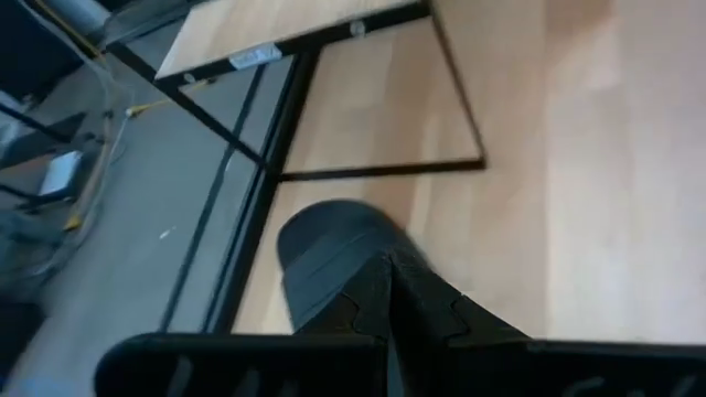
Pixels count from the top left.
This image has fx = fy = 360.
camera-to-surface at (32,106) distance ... 3.95 metres.
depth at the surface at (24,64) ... 3.58 metres.
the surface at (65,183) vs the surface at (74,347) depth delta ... 0.62 metres.
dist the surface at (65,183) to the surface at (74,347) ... 1.21 metres.
